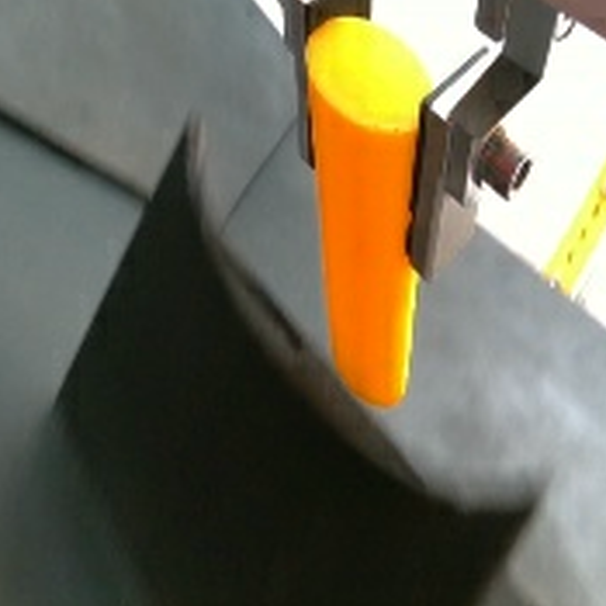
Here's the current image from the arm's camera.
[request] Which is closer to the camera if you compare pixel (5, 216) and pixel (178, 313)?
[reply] Pixel (178, 313)
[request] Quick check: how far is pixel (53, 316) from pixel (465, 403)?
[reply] About 26.0 cm
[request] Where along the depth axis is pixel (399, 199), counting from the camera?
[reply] About 12.0 cm
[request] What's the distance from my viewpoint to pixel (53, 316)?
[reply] About 20.4 cm
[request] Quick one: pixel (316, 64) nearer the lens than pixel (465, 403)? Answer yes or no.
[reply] Yes
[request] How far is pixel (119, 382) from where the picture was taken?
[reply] About 15.5 cm
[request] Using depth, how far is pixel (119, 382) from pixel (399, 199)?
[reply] About 8.8 cm
